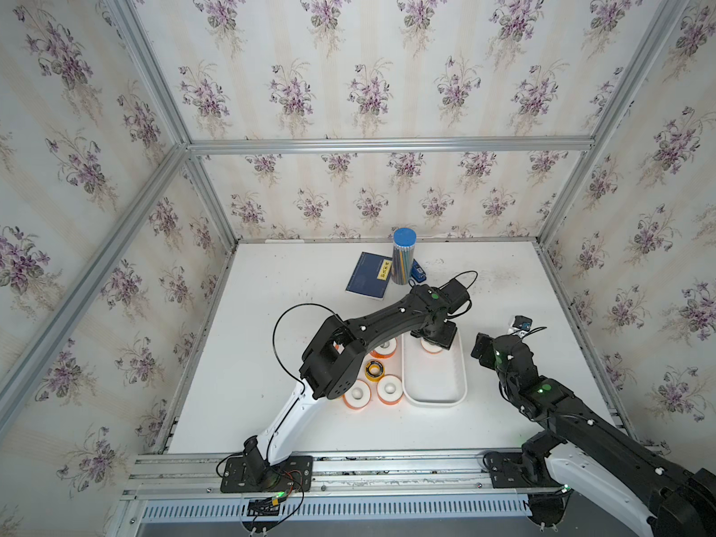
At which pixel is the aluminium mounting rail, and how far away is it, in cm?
(422, 475), 75.5 cm
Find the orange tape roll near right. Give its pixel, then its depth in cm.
(389, 386), 87.5 cm
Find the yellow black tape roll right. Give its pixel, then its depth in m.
(374, 371), 0.899 m
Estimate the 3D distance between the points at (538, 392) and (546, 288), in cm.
59.3
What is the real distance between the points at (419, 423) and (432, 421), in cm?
3.6
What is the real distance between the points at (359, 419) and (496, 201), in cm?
85.2
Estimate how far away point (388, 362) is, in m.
0.91
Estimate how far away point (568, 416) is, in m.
0.55
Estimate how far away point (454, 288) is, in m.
0.75
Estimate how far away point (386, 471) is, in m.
0.76
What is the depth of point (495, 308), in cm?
107.7
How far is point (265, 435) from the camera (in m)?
0.64
